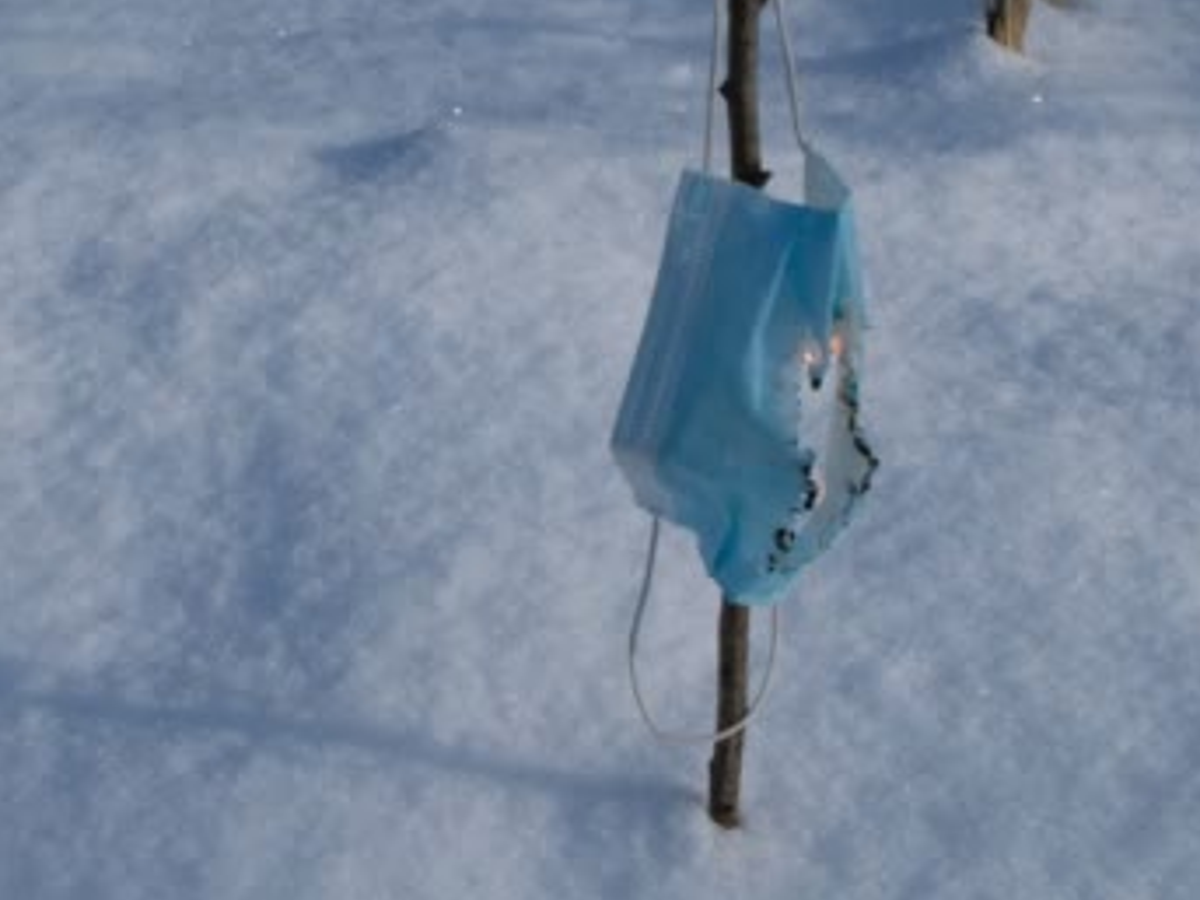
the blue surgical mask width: 3 inches
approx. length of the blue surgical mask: 6 inches
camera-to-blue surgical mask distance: 36 inches
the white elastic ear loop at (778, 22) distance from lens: 36 inches
